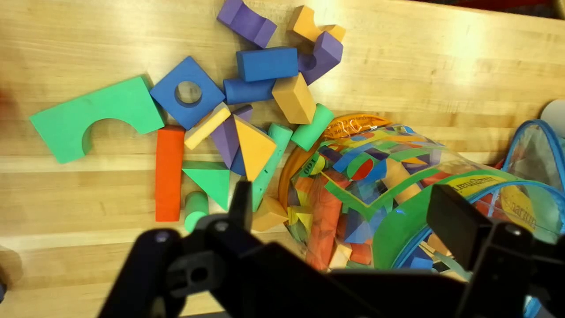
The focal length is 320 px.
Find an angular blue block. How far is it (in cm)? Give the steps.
Location: (187, 113)
Edges: (169, 73), (205, 115)
Apparent size = √((205 − 169)² + (115 − 73)²) = 55 px
Actual size ≈ 7.5 cm
Depth = focal length × actual size ÷ apparent size = 320 × 7.5 ÷ 55 = 43.6 cm
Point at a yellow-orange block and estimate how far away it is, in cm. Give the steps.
Location: (291, 92)
Edges: (280, 107), (310, 93)
Apparent size = √((310 − 280)² + (107 − 93)²) = 33 px
Actual size ≈ 5.1 cm
Depth = focal length × actual size ÷ apparent size = 320 × 5.1 ÷ 33 = 49.5 cm
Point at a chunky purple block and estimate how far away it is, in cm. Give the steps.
Location: (316, 63)
Edges: (302, 73), (338, 41)
Apparent size = √((338 − 302)² + (73 − 41)²) = 48 px
Actual size ≈ 6.7 cm
Depth = focal length × actual size ÷ apparent size = 320 × 6.7 ÷ 48 = 44.7 cm
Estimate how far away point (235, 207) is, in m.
0.129
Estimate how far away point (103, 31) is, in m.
0.434
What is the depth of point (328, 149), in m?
0.492
